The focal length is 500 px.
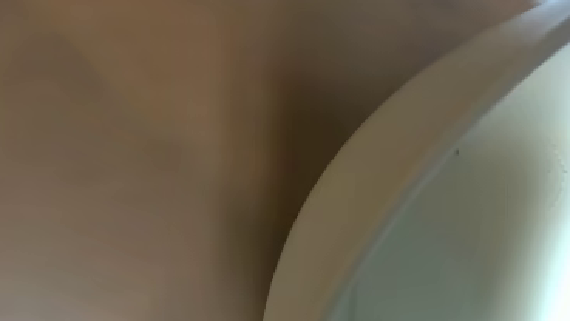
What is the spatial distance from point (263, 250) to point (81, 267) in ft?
0.394

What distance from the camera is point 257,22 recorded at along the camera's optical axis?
0.392 meters

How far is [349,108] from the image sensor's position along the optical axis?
39.8 centimetres

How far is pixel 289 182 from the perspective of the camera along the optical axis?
36.4 cm

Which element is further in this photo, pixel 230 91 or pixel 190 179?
pixel 230 91

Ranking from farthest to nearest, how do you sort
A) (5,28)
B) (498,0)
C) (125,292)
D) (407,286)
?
1. (498,0)
2. (5,28)
3. (125,292)
4. (407,286)

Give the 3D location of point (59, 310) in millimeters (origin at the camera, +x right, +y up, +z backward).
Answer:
(-137, -91, -289)

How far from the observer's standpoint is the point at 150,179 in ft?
1.084

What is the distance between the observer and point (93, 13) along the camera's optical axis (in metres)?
0.349

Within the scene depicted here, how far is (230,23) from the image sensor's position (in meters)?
0.384

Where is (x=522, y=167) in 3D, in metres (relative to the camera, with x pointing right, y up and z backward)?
(0.062, -0.002, -0.135)

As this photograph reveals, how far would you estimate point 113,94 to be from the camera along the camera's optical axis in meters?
0.338

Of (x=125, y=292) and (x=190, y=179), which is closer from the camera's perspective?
(x=125, y=292)

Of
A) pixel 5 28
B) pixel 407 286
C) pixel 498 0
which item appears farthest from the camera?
pixel 498 0

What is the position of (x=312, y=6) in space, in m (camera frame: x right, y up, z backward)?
(0.021, 0.121, -0.412)

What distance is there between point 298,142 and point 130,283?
15.6 centimetres

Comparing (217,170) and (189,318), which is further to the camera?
(217,170)

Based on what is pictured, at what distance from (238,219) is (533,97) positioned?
0.242 metres

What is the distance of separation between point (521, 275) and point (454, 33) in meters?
0.349

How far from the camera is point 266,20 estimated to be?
0.395 metres

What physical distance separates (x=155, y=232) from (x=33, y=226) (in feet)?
0.245

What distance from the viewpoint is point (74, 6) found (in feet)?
1.134

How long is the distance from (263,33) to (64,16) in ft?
0.468
